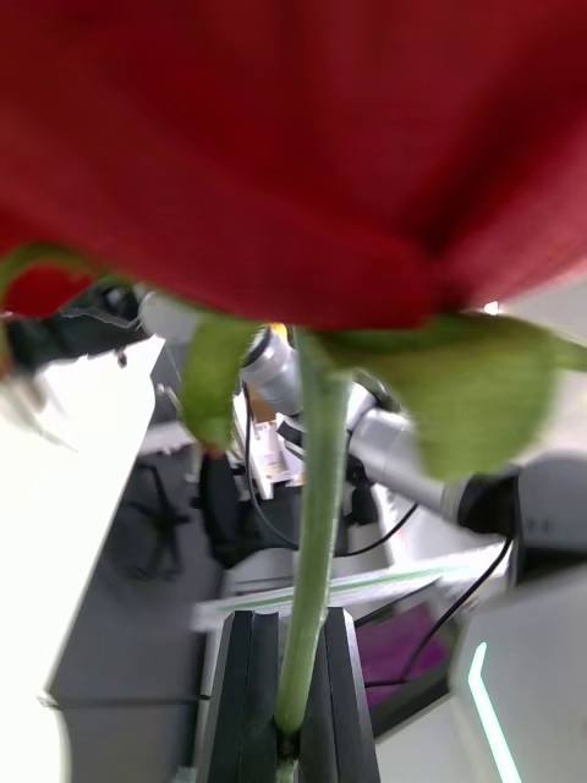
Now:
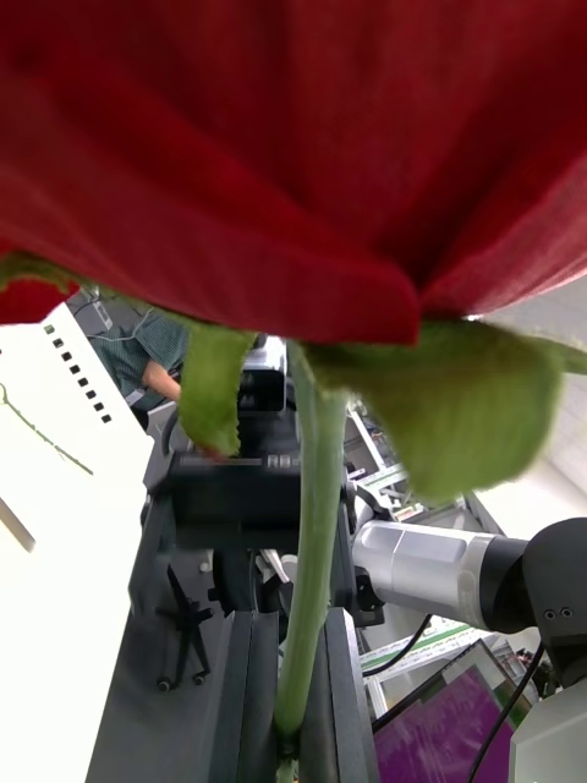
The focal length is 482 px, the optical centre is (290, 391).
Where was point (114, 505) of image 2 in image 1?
[120, 390]
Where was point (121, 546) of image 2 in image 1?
[123, 428]
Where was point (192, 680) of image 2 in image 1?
[165, 575]
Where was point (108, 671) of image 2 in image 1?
[100, 533]
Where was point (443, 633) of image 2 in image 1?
[403, 571]
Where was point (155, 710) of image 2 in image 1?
[128, 594]
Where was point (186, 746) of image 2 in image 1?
[151, 630]
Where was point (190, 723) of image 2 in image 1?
[157, 611]
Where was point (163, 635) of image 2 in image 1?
[142, 531]
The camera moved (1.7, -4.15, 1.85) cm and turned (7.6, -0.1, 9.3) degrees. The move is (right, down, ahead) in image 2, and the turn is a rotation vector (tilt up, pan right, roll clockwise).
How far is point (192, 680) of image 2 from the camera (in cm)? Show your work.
Match in image 1: (165, 575)
Lens distortion: small
Corrected for the turn = (165, 575) rotated by (-7.6, 0.1, -9.3) degrees = (197, 672)
Parallax in y = 672 - 680 = -8 px, too small to triangulate
Depth by eye ≈ 243.8 cm
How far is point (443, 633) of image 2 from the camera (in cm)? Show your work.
Match in image 1: (403, 571)
Lens distortion: small
Corrected for the turn = (403, 571) rotated by (-7.6, 0.1, -9.3) degrees = (445, 625)
Parallax in y = 625 - 633 = -8 px, too small to triangulate
Depth by eye ≈ 262.9 cm
